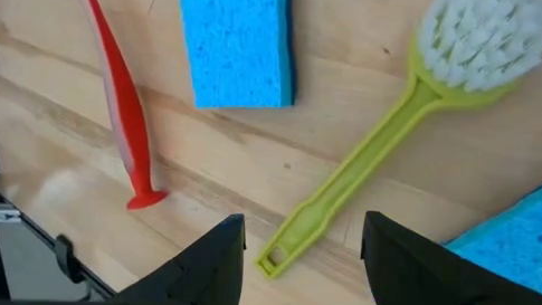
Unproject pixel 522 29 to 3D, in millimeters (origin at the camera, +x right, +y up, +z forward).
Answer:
(70, 34, 102)

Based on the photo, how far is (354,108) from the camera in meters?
0.171

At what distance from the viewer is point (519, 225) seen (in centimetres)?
13.2

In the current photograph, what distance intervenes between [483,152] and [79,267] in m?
0.433

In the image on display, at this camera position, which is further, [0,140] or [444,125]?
[0,140]

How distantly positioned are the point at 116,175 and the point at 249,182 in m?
0.149

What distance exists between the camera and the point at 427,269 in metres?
0.069

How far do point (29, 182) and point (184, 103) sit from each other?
312 mm

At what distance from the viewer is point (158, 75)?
244mm

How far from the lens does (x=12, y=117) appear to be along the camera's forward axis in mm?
402

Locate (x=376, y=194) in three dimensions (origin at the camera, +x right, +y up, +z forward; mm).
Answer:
(51, -21, 176)

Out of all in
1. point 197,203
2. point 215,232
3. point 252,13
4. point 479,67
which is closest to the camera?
point 215,232

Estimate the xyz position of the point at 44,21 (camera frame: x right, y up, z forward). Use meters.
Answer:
(-0.195, 0.112, 0.308)

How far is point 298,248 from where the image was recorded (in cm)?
20.2

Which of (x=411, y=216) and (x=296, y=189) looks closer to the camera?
(x=411, y=216)

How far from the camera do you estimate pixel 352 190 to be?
0.544 feet

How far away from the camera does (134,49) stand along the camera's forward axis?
0.251 m

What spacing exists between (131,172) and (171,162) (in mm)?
30

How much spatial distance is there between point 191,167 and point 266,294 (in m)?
0.101

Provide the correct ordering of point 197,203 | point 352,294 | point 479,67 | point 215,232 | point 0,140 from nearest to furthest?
1. point 215,232
2. point 479,67
3. point 352,294
4. point 197,203
5. point 0,140

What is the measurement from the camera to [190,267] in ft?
0.226

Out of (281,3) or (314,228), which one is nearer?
(281,3)

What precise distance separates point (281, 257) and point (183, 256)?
15.3cm
